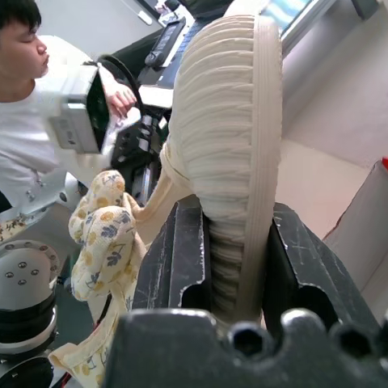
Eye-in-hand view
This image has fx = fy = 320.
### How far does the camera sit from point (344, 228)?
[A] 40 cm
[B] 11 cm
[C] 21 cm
[C]

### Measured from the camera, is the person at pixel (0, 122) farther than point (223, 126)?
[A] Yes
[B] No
[A]

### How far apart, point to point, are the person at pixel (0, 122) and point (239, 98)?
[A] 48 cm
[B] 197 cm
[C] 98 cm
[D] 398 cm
[C]

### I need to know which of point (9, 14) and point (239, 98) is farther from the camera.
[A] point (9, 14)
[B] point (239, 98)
[A]

